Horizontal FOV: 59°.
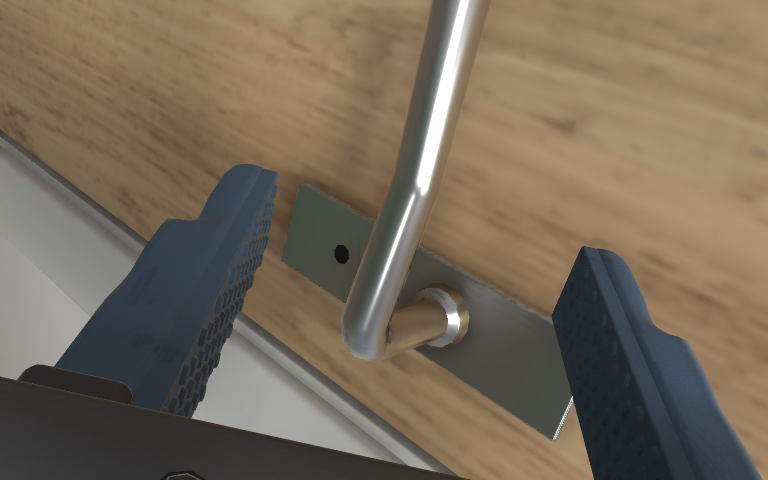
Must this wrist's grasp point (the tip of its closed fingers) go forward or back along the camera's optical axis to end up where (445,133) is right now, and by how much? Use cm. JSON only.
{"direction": "forward", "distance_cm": 4.5}

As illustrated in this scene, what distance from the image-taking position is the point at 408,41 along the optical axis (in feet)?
0.89

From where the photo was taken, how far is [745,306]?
0.681ft

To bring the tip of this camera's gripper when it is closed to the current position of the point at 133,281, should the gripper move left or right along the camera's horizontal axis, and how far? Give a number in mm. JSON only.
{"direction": "left", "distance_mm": 45}

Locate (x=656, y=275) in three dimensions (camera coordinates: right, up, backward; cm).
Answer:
(8.9, -1.2, -22.3)

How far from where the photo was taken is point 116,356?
0.283ft

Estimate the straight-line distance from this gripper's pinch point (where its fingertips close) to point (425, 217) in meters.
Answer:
0.05

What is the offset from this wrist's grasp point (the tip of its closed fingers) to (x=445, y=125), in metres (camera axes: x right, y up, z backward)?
(0.009, 0.034, -0.044)

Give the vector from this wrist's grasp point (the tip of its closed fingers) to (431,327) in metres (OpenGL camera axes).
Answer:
(0.009, -0.031, -0.098)

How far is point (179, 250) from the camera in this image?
110mm

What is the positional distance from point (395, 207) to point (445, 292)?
69 millimetres

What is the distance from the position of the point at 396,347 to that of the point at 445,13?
0.11 m

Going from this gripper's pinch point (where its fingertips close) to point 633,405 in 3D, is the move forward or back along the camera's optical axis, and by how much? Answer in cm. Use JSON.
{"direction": "back", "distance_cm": 4.4}

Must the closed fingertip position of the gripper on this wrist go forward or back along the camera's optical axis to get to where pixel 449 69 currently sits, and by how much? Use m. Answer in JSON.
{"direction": "forward", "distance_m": 0.040}

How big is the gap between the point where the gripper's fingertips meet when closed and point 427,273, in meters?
0.12

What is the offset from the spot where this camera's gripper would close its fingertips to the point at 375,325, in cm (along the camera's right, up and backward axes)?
(-1.1, -2.6, -6.5)

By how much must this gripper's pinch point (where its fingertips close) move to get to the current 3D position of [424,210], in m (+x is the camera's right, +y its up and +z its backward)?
(0.004, 0.010, -0.051)

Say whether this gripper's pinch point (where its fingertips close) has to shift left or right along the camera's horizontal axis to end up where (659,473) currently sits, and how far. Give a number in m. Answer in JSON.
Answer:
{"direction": "right", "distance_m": 0.031}

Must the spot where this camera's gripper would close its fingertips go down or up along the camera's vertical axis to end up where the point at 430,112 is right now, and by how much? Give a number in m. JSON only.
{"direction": "up", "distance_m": 0.038}
